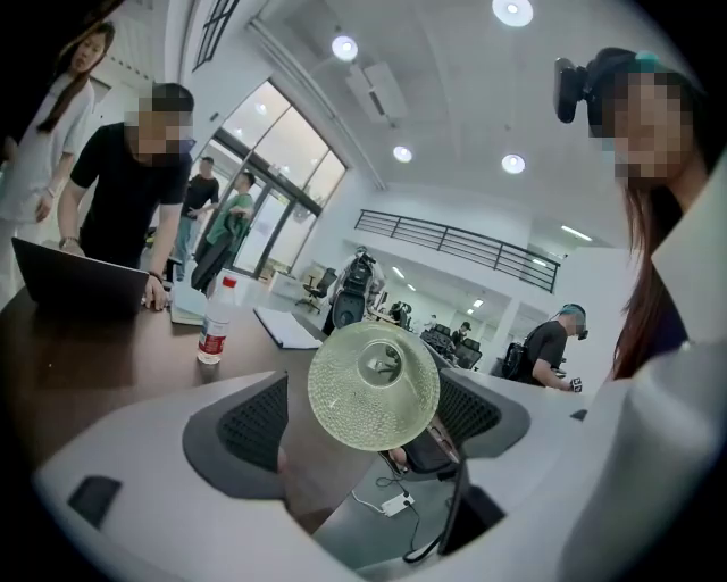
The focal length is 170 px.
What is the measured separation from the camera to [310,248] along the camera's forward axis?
4639mm

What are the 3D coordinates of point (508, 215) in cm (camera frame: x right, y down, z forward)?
(370.9, -190.1, 353.3)

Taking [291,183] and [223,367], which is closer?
[223,367]

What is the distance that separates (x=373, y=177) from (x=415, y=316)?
15.989 feet

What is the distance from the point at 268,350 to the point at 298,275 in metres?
4.435

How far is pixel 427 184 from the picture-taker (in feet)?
15.542

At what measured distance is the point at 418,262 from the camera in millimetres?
4446

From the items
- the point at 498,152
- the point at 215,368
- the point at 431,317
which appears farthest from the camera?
the point at 431,317

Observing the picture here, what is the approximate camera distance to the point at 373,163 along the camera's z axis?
15.200ft

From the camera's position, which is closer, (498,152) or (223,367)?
(223,367)

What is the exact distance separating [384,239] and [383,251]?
1.312ft

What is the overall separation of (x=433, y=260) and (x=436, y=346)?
3223 mm

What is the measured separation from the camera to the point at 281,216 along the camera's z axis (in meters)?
3.893

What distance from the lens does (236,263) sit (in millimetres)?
3465

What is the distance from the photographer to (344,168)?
469.7 centimetres

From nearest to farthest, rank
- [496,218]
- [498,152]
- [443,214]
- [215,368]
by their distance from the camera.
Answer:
1. [215,368]
2. [498,152]
3. [496,218]
4. [443,214]

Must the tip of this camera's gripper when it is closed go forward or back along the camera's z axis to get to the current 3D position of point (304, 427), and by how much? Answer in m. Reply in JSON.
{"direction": "forward", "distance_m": 0.199}

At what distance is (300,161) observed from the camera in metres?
3.627

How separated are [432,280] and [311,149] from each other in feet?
16.320

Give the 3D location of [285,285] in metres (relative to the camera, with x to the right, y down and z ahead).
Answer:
(-1.919, -0.053, 3.876)

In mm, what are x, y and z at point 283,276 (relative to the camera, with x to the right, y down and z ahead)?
(-1935, -265, 3785)

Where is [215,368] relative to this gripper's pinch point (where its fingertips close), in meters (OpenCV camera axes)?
(-0.375, 0.144, 0.205)

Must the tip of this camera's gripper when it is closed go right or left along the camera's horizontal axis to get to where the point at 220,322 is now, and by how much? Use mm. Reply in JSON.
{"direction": "left", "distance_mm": 331}

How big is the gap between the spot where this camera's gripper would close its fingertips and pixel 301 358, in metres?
0.574

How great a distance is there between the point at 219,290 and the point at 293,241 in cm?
460.1

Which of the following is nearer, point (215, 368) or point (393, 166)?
point (215, 368)

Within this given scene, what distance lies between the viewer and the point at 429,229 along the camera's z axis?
447.0cm
